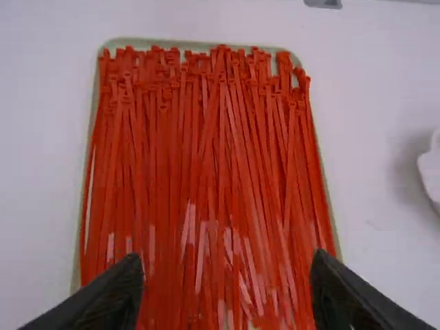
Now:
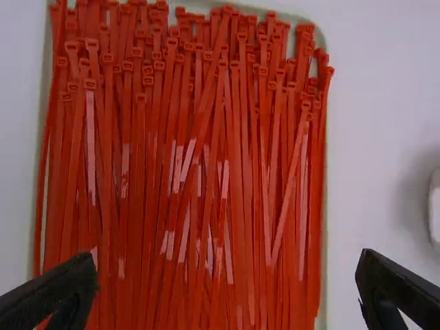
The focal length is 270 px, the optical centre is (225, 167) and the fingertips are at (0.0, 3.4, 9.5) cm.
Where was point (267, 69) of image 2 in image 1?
[257, 81]
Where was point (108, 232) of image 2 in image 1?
[140, 206]
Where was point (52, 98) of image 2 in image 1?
[99, 112]
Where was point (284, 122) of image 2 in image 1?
[276, 118]
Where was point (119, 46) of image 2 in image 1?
[146, 78]
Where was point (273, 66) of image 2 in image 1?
[261, 80]
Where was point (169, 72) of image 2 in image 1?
[183, 89]
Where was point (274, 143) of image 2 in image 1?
[271, 133]
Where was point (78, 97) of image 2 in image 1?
[117, 109]
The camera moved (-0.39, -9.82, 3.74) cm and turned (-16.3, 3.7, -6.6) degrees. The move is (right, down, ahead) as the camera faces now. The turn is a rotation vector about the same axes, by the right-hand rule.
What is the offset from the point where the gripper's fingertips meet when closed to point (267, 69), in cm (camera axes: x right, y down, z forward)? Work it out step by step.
Match in image 1: (257, 81)
Lens distortion: small
Without the rotation = (257, 81) rotated by (16.3, -3.7, 6.6) degrees = (259, -10)
Disparity in y = -10 - 69 = -79 px
Pixels from centre = -10 - 167 = -177 px
Depth = (focal length * move down - pixels from centre * move ahead) / disparity = (270 * (-9.82) - (-177) * 3.74) / (-79) = (-2651.4 - (-661.98)) / (-79) = -1989.42 / (-79) = 25.2 cm
Right of the camera: about 3.9 cm
Down from the camera: about -9.3 cm
Offset = (right, down, depth) - fingertips = (3.9, -9.3, 25.2) - (0.0, 3.4, 9.5) = (3.9, -12.7, 15.7) cm
Between the fingers? no
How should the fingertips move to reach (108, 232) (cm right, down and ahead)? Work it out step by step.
Match in image 1: (140, 206)
Lens distortion: small
Without the rotation = (140, 206) rotated by (16.3, -3.7, 6.6) degrees = (120, 117)
Disparity in y = 117 - 232 = -115 px
Pixels from centre = 117 - 167 = -50 px
Depth = (focal length * move down - pixels from centre * move ahead) / disparity = (270 * (-9.82) - (-50) * 3.74) / (-115) = (-2651.4 - (-187)) / (-115) = -2464.4 / (-115) = 21.4 cm
Right of the camera = (x - centre x) * depth / focal length = (108 - 225) * 21.4 / 270 = -9.3 cm
Down from the camera = (y - centre y) * depth / focal length = (232 - 167) * 21.4 / 270 = 5.2 cm
Offset = (right, down, depth) - fingertips = (-9.3, 5.2, 21.4) - (0.0, 3.4, 9.5) = (-9.3, 1.8, 11.9) cm
Between the fingers? no
